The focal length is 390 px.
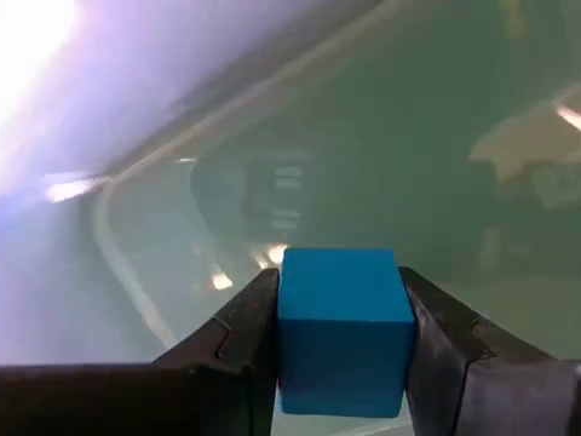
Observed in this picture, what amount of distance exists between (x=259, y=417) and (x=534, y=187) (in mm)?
86

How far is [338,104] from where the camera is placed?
105 mm

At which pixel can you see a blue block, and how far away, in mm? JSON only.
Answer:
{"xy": [345, 326], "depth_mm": 80}

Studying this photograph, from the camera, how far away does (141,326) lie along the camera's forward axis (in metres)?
0.149

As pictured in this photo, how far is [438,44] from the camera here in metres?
0.095

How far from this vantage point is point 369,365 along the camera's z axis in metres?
0.083

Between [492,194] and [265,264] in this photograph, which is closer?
[492,194]

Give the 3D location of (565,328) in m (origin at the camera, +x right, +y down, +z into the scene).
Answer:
(0.077, 0.031, 0.107)

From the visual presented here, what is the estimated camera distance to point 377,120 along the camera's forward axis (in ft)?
0.341

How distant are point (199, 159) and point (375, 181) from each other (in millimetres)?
53

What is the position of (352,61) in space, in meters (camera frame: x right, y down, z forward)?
(0.016, -0.040, 0.101)

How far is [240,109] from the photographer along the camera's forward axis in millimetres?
112

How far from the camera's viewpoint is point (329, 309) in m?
0.082

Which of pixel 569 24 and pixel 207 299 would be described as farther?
pixel 207 299

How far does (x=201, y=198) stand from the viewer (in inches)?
4.88

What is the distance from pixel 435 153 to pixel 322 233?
0.128 feet

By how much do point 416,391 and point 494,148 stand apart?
0.062 meters
